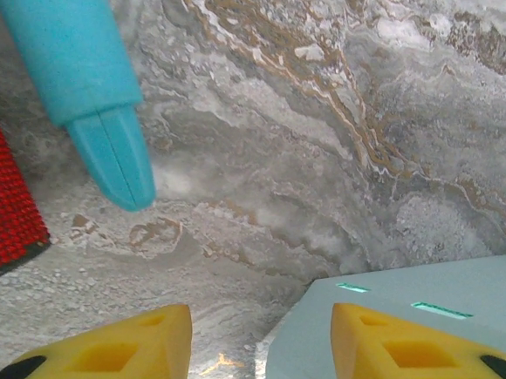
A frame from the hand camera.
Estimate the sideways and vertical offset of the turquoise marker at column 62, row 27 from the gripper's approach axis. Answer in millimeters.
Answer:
It's 61 millimeters to the left and 74 millimeters up.
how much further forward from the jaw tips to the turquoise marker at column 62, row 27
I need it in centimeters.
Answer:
4.6 centimeters in the pointing direction.
